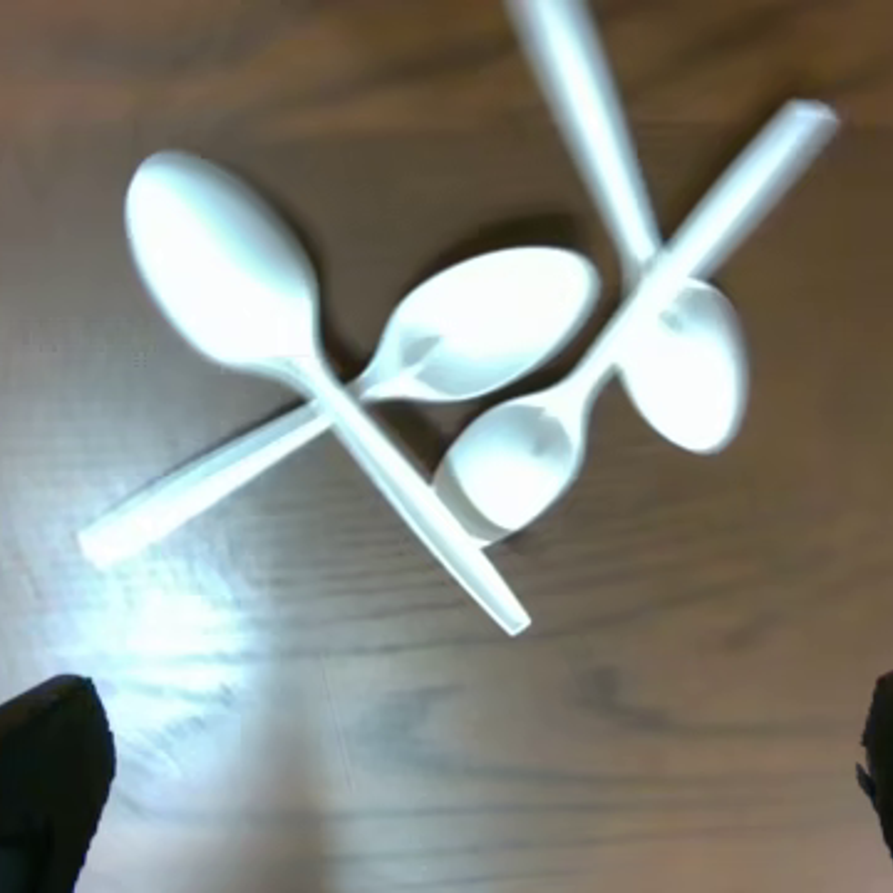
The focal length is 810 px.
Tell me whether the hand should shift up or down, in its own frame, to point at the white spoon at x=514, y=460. Down.
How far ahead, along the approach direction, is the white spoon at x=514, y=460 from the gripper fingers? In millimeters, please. Roughly 154 millimeters.
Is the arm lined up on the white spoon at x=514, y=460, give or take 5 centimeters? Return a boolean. True
